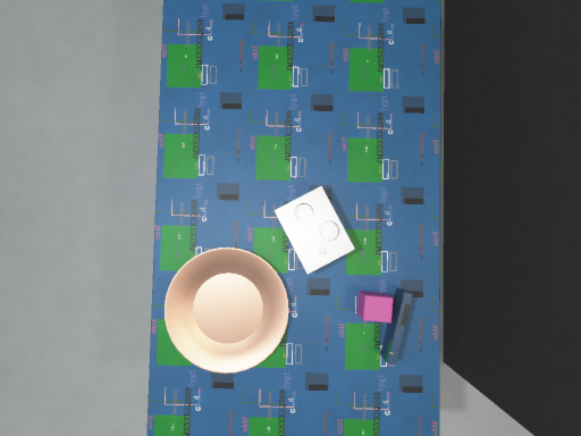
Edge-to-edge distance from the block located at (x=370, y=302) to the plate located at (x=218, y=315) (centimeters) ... 13.8
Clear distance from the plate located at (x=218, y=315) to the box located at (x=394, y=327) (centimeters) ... 19.7
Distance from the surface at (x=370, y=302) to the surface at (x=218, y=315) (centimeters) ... 30.3
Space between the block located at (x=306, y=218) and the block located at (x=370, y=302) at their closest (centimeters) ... 8.4
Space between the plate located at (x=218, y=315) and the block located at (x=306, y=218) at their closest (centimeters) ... 5.1
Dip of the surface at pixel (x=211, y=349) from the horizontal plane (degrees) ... 21
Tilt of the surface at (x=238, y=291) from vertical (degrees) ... 90
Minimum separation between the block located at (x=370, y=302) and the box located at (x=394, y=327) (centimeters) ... 1.3
